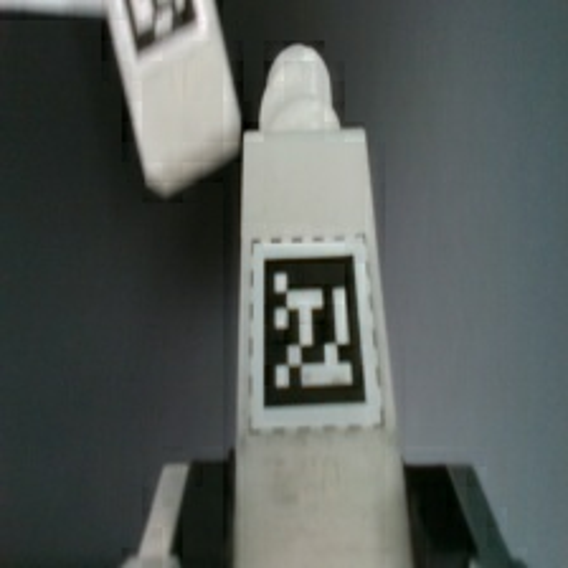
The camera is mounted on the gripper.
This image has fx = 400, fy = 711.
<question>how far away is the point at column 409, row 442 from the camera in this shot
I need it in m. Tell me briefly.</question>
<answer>Close to 0.173 m.</answer>
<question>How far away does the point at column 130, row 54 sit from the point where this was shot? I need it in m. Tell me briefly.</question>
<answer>0.125 m, roughly.</answer>
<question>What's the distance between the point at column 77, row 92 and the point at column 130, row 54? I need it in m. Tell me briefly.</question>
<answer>Approximately 0.037 m.</answer>
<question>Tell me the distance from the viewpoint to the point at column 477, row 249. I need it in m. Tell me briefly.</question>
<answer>0.171 m.</answer>
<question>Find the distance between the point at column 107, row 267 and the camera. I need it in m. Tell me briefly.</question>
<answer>Somewhere near 0.153 m.</answer>
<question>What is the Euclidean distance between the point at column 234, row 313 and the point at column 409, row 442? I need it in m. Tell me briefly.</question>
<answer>Approximately 0.081 m.</answer>
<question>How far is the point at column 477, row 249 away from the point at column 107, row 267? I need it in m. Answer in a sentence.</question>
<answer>I get 0.151 m.</answer>
